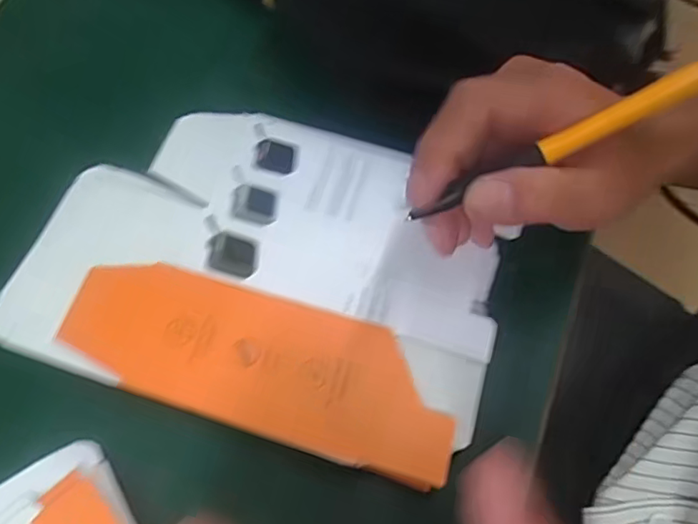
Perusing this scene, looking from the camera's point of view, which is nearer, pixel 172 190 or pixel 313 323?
pixel 313 323

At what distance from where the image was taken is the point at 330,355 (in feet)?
0.839

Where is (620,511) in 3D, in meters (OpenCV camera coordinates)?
(0.165, 0.152, 0.356)

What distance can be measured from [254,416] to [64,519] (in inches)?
3.38

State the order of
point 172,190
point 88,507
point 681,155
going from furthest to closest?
point 172,190 > point 681,155 > point 88,507

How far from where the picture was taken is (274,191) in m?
0.290

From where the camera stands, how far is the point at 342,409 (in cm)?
24.7

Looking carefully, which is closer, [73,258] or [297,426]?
[297,426]

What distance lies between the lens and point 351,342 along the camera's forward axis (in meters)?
0.259

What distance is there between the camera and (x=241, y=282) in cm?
26.8

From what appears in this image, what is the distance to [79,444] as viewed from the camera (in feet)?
0.810

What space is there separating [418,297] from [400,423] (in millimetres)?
59

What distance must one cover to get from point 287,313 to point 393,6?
27.8cm

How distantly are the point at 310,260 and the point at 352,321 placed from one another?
0.038 m

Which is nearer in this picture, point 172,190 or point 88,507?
point 88,507

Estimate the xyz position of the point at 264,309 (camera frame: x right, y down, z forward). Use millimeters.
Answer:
(-40, 22, 262)

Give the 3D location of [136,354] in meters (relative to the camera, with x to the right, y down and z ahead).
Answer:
(-0.097, 0.042, 0.250)

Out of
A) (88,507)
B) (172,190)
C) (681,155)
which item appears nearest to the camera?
(88,507)

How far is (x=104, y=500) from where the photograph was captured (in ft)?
0.758

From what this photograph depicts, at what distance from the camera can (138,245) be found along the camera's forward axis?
0.274 m

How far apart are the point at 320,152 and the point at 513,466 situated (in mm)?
195

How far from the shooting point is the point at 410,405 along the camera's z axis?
25.0 centimetres
